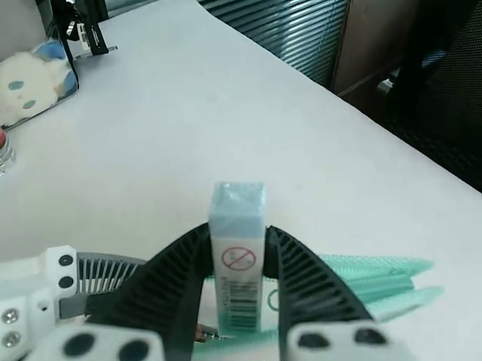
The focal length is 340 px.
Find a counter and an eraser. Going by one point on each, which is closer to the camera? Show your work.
Counter: pixel (188, 113), depth ≈ 47.7 cm
Eraser: pixel (237, 259), depth ≈ 12.4 cm
Depths: 12.4 < 47.7
Closer to the camera: eraser
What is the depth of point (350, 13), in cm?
103.3
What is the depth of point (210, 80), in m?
0.525
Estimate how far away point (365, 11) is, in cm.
107.5
